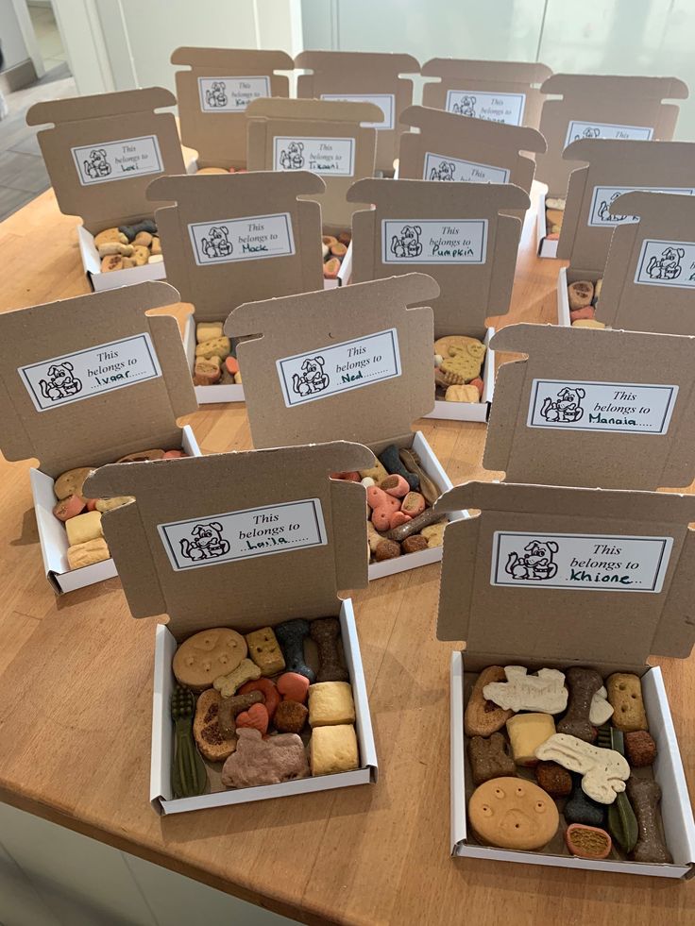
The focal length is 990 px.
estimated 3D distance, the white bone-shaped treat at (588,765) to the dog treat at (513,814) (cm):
5.3
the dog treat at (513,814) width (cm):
4.9
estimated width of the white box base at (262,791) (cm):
12.3
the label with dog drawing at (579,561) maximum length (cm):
9.9
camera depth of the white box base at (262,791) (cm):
55.1
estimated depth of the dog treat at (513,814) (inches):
21.2
